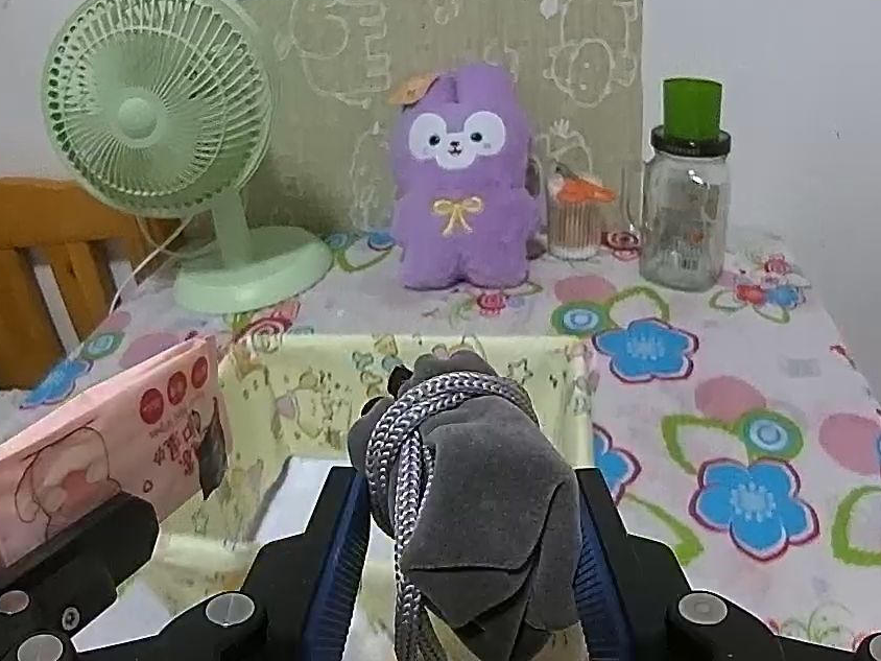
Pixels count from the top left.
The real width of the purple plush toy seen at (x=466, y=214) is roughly 125 mm.
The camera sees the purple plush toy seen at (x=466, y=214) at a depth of 575 mm.
